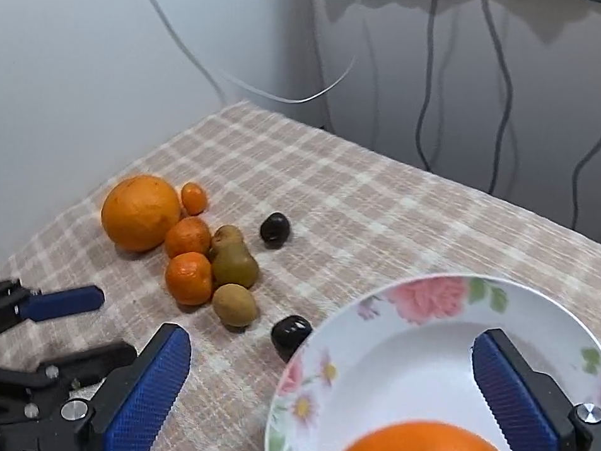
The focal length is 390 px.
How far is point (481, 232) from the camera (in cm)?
28.3
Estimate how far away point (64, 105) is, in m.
0.35
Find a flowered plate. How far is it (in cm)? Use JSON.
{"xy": [390, 357], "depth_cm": 20.7}
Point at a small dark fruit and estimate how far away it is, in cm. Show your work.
Pixel: (292, 329)
Edge pixels: (276, 350), (302, 317)
Span in pixels = sqrt((302 - 276)^2 + (350 - 317)^2) = 42 px
Real span ≈ 2.6 cm
Depth = focal length * real span / span in pixels = 390 * 2.6 / 42 = 24.1 cm
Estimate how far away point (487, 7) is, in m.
0.36
